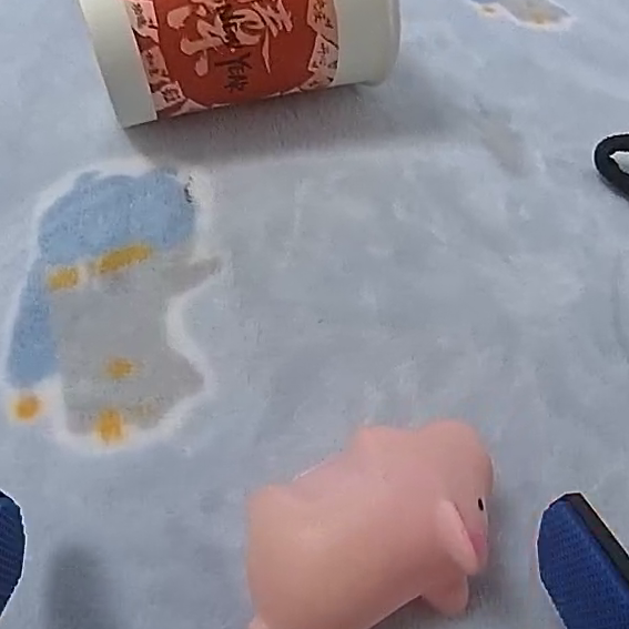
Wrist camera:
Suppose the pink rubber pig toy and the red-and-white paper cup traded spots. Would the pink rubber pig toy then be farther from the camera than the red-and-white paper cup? yes
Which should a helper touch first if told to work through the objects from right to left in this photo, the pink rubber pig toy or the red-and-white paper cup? the pink rubber pig toy
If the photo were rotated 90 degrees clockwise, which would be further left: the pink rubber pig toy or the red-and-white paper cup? the pink rubber pig toy
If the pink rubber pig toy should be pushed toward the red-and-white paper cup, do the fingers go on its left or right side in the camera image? right
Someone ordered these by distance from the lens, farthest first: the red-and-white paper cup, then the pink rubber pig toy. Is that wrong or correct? correct
